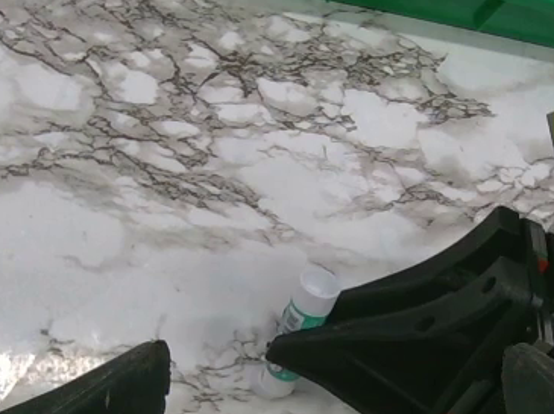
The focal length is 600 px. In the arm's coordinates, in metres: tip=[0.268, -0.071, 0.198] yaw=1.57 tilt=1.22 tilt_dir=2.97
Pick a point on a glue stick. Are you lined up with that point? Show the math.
Glue stick: at (310, 307)
Spot straight below the gripper: (196, 412)
Error right in the picture ≈ 0.033 m
Error up in the picture ≈ 0.042 m
Picture right, in the arm's axes = (cos(yaw), sin(yaw)) = (cos(1.57), sin(1.57)) = (0.001, 1.000)
Picture up, in the arm's axes = (-sin(yaw), cos(yaw)) = (-1.000, 0.001)
Move = error right × picture right + error up × picture up = 0.033 × (0.001, 1.000) + 0.042 × (-1.000, 0.001) = (-0.042, 0.033) m
Target = tip + move = (0.268, -0.071) + (-0.042, 0.033) = (0.226, -0.038) m
Distance to move = √((-0.042)² + 0.033²) = 0.053 m
Lined up (within 0.02 m)? 0.053 ≥ 0.02, so no
